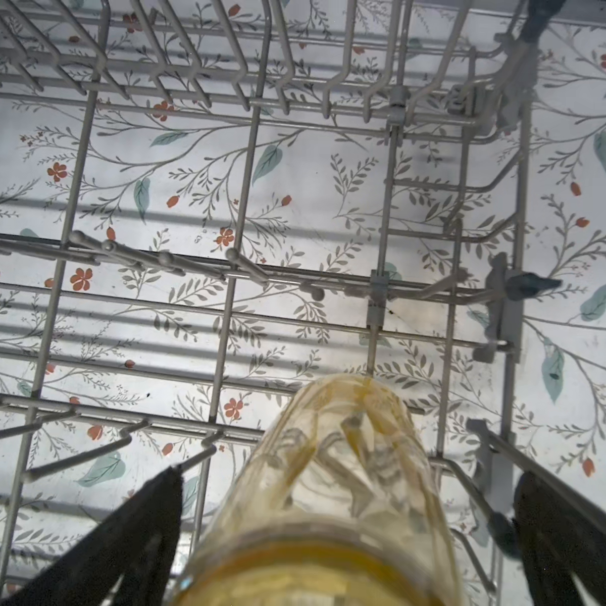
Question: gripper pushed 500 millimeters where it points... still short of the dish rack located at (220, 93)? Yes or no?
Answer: No.

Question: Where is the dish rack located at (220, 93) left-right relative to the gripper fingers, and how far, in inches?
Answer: Looks like 3.9 inches to the left.

